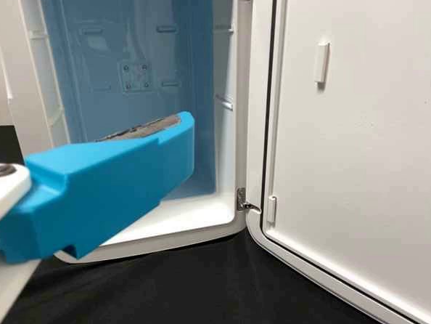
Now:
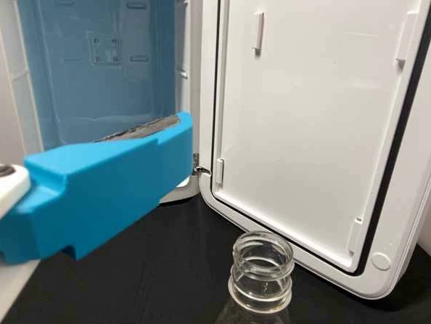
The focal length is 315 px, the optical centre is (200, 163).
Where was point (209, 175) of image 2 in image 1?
[258, 212]
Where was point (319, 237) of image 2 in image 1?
[401, 292]
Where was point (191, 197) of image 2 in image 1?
[237, 234]
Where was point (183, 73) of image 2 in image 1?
[226, 103]
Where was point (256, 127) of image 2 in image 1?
[318, 166]
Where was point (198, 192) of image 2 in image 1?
[244, 229]
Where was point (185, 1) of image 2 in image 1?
[230, 29]
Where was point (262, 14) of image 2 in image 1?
[327, 44]
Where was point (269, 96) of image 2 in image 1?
[336, 135]
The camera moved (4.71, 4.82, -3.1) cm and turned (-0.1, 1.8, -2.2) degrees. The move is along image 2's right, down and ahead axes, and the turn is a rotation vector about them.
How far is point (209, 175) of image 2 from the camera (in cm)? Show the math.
Match in image 1: (258, 212)
Lens distortion: small
Without the rotation = (258, 212) rotated by (0.1, -1.8, 2.2) degrees = (246, 213)
Parallax in y = 213 - 175 = 38 px
Pixels from centre = 213 - 163 = 50 px
Depth = (focal length * move down - pixels from centre * move ahead) / parallax = (315 * 4.82 - 50 * (-3.1)) / 38 = (1518.3 - (-155)) / 38 = 1673.3 / 38 = 44.0 cm
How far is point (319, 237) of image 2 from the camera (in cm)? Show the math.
Match in image 1: (401, 292)
Lens distortion: small
Without the rotation = (401, 292) rotated by (0.1, -1.8, 2.2) degrees = (382, 296)
Parallax in x = 382 - 319 = 63 px
Pixels from centre = 382 - 200 = 182 px
Depth = (focal length * move right - pixels from centre * move ahead) / parallax = (315 * 4.71 - 182 * (-3.1)) / 63 = (1483.65 - (-564.2)) / 63 = 2047.85 / 63 = 32.5 cm
